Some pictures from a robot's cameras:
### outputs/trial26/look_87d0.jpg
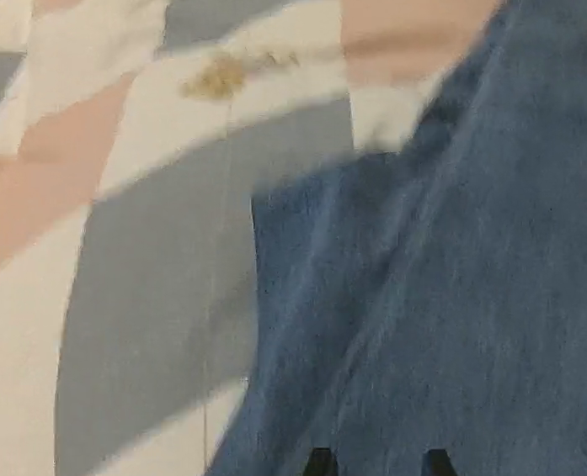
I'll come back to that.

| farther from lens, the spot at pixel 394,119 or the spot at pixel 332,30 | The spot at pixel 332,30. |
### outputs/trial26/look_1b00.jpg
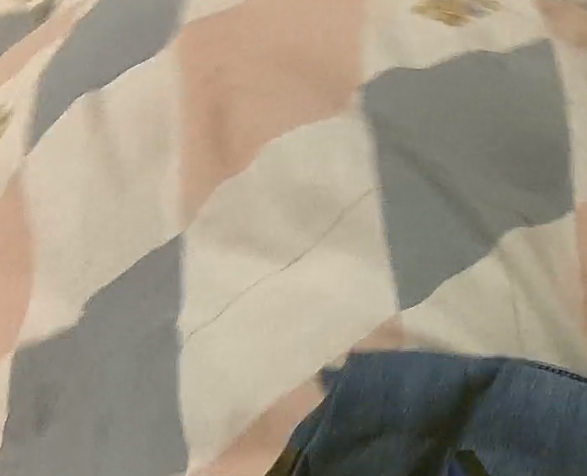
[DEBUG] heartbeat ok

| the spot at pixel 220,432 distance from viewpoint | 0.303 m. |
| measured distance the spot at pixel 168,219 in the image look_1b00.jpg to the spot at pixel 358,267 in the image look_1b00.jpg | 0.119 m. |
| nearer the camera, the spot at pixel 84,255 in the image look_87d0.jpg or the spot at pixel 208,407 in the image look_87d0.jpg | The spot at pixel 208,407 in the image look_87d0.jpg. |
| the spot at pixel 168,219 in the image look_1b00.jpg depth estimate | 0.364 m. |
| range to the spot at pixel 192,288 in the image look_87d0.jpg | 0.238 m. |
